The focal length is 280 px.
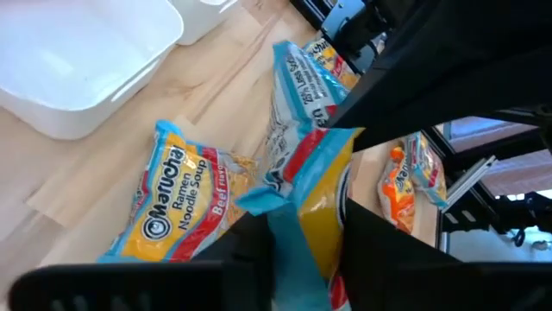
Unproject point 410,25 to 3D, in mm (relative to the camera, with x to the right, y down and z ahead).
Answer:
(47, -47, 98)

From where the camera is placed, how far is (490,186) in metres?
0.737

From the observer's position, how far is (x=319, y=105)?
0.104 metres

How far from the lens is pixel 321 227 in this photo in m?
0.081

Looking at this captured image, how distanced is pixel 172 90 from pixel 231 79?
0.083 metres

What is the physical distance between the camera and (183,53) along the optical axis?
0.334 metres

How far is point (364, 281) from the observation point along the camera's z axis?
0.073 meters

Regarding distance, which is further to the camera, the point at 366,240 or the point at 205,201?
the point at 205,201

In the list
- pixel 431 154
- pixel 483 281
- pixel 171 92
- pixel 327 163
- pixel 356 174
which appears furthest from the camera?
pixel 431 154

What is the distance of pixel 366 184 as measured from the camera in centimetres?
46.7

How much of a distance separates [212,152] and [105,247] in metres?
0.123

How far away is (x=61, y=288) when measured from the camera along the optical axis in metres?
0.035

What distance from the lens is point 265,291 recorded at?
0.069 m

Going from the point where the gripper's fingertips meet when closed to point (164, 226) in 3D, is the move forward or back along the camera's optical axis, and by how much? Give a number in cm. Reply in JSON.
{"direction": "forward", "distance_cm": 11.8}

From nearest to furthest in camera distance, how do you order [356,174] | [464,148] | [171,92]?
[171,92] → [356,174] → [464,148]

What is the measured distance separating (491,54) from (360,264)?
7.1 centimetres

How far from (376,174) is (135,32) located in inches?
16.21

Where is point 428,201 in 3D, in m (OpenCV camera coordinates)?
(0.306, 0.088, 0.567)

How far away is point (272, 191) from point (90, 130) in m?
0.228

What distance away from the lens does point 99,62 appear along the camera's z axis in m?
0.266

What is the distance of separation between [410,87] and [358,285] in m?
0.062

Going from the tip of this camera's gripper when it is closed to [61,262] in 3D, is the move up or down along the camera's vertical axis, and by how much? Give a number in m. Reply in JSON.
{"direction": "down", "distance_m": 0.060}

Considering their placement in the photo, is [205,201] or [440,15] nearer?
[440,15]

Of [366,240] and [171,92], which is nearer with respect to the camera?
[366,240]

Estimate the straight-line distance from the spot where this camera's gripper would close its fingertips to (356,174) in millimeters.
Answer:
368

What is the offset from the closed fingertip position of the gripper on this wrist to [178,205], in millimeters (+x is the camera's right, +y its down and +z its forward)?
(-96, 21, 130)

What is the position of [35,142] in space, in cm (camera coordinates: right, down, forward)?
(-19.7, -1.2, 22.4)
